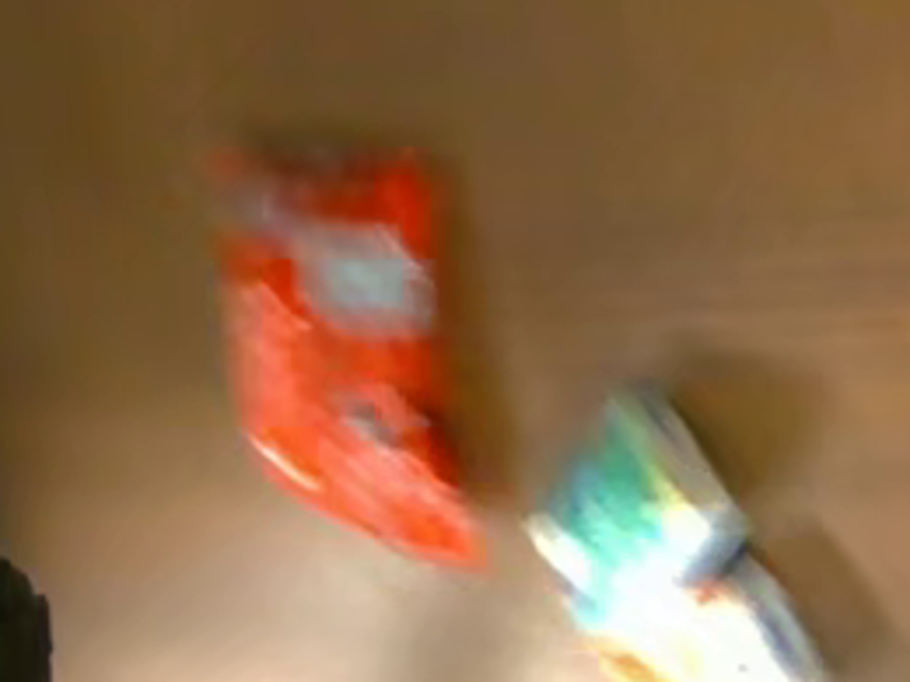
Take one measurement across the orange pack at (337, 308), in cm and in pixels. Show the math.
Real size: about 16.2 cm
Edge pixels: (319, 159), (366, 530)
Size in the image = sqrt((366 - 319)^2 + (530 - 159)^2) = 374 px
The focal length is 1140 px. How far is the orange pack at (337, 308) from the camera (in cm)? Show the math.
Distance = focal length * real size / size in the image = 1140 * 16.2 / 374 = 49.4 cm
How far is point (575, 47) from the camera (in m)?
0.396
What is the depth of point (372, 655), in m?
0.534
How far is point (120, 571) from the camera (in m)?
0.632
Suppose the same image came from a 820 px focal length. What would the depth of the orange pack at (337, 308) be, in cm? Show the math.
Distance = focal length * real size / size in the image = 820 * 16.2 / 374 = 35.5 cm
